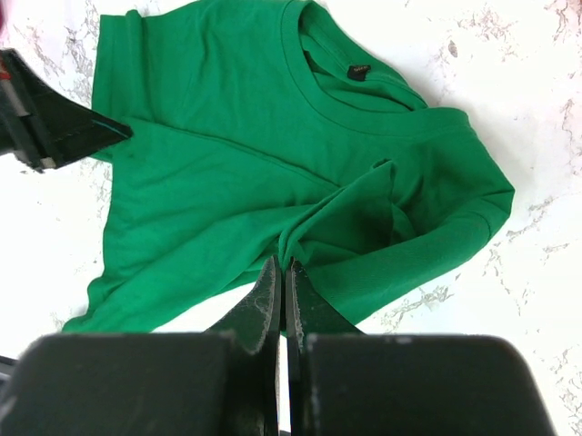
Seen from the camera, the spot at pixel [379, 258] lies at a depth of 7.1 inches.
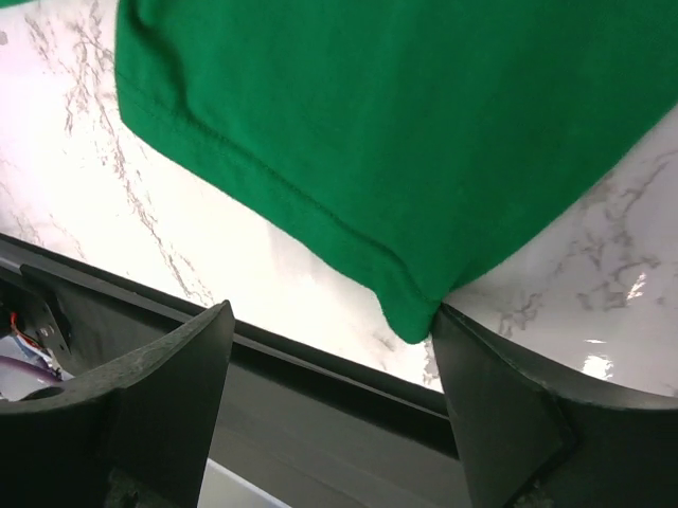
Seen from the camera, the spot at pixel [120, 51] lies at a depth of 6.1 inches.
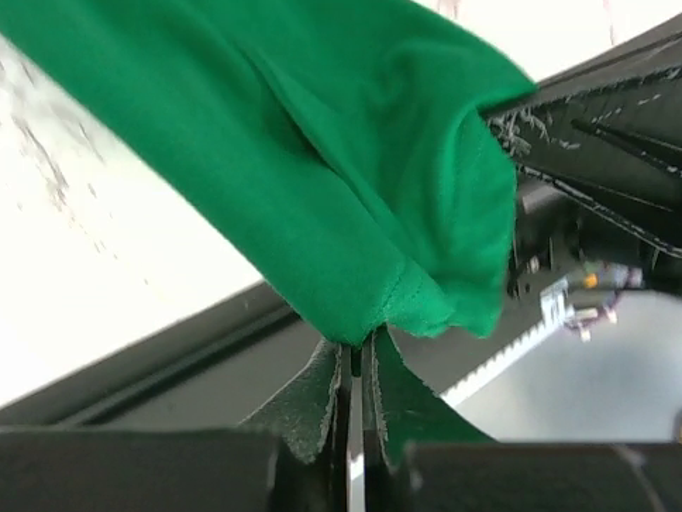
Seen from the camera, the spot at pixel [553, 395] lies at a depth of 19.6 inches.
